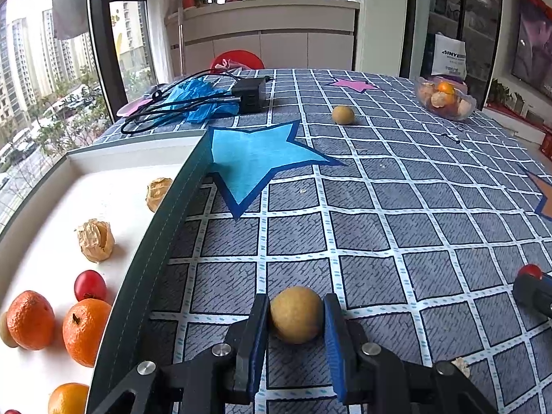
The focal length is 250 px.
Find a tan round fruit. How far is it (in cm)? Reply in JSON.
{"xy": [296, 319], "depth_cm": 10.4}
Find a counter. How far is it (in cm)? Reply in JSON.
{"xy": [383, 214], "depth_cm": 17.4}
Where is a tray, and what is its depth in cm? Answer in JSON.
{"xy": [155, 255], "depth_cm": 12.8}
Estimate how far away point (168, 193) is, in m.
0.14
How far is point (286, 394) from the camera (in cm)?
9.9
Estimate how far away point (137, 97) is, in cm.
112.4
